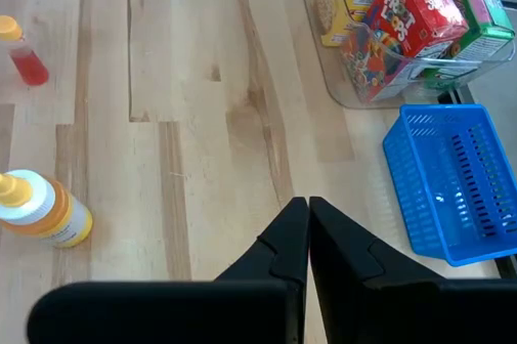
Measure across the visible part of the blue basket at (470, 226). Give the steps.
Actual span ~ 11.7 cm
Opposite edges: (398, 197), (509, 166)
Span in the image = sqrt((509 - 398)**2 + (197 - 166)**2) = 115 px
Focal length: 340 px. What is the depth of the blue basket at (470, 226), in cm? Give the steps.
Depth = focal length * actual span / span in the image = 340 * 11.7 / 115 = 34.6 cm
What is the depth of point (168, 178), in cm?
29.2
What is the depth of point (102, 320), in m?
0.036
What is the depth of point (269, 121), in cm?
34.3
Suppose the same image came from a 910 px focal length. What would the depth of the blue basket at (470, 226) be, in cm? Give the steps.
Depth = focal length * actual span / span in the image = 910 * 11.7 / 115 = 92.6 cm
